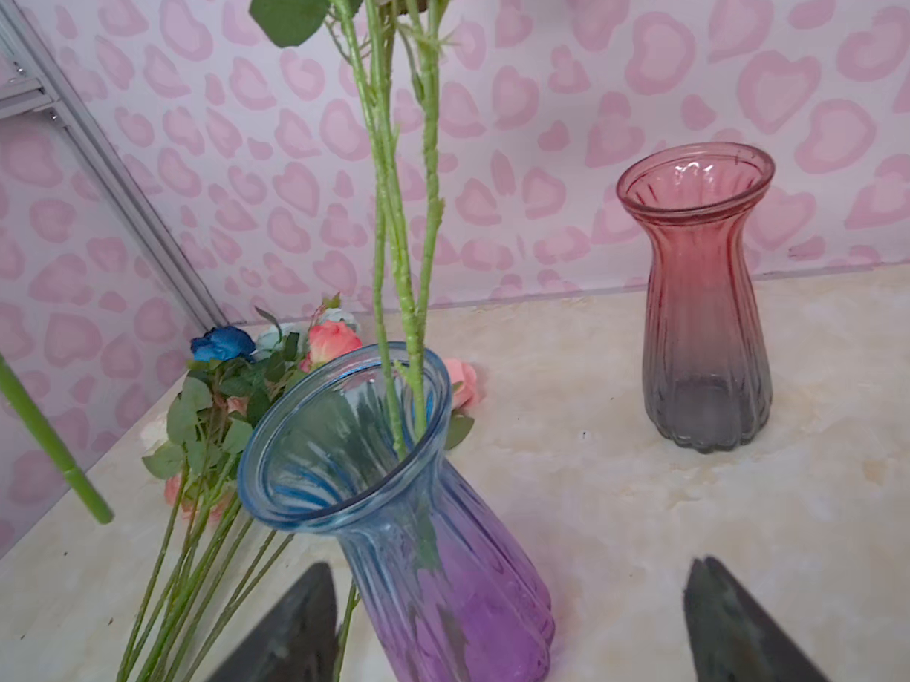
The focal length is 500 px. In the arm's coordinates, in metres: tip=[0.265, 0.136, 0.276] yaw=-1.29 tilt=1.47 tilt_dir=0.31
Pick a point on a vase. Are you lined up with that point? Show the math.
Vase: pixel (689, 192)
Going straight down, the gripper lands: below the image
Error right in the image ≈ 0.121 m
Error up in the image ≈ 0.301 m
Image right, in the arm's axes = (cos(yaw), sin(yaw)) = (cos(-1.29), sin(-1.29)) = (0.277, -0.961)
Image up, in the arm's axes = (-sin(yaw), cos(yaw)) = (0.961, 0.277)
Move = error right × image right + error up × image up = 0.121 × (0.277, -0.961) + 0.301 × (0.961, 0.277) = (0.323, -0.033) m
Target = tip + move = (0.265, 0.136) + (0.323, -0.033) = (0.588, 0.103) m
Distance to move = √(0.323² + (-0.033)²) = 0.325 m
Lined up (within 0.02 m)? 0.325 ≥ 0.02, so no
